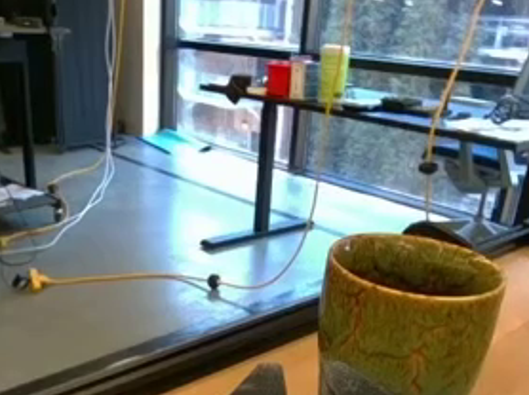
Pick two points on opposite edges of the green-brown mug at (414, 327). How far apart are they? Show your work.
Actual span ≈ 9.3 cm
Edge pixels: (322, 302), (487, 347)
Span in the image = sqrt((487 - 322)^2 + (347 - 302)^2) = 171 px
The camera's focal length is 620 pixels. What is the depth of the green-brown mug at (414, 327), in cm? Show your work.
Distance from the camera = focal length * actual span / span in the image = 620 * 9.3 / 171 = 33.7 cm
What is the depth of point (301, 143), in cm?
435.3
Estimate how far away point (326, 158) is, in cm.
417.4
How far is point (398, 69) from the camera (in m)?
3.715
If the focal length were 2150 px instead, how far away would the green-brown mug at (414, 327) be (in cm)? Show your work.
Distance from the camera = focal length * actual span / span in the image = 2150 * 9.3 / 171 = 116.9 cm
